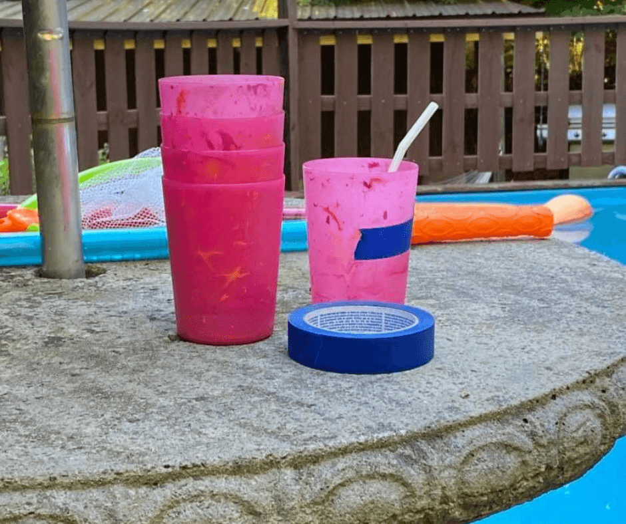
The image puts the stack of pink plastic cup at column 222, row 202 at a depth of 4 feet.
